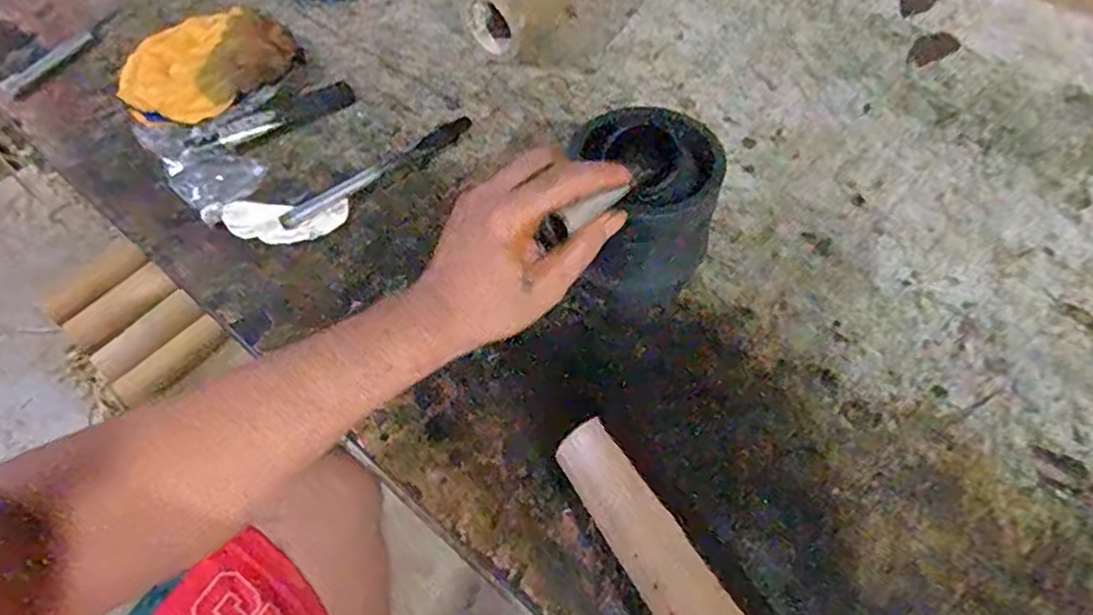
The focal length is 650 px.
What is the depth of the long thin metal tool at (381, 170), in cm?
55.1
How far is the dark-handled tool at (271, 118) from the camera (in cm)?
59.3
